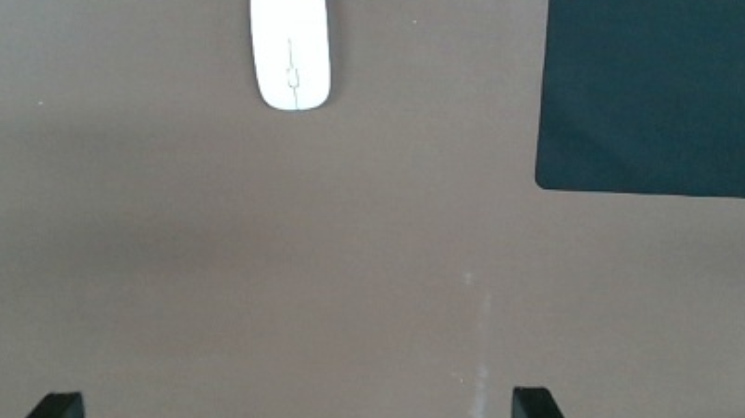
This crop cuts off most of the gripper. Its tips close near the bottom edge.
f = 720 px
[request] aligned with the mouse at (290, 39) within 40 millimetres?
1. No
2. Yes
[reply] 1
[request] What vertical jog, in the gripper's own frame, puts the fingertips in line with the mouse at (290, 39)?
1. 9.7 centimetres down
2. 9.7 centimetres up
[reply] 2
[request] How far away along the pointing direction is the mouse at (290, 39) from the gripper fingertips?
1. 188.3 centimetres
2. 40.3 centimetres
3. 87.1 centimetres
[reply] 2
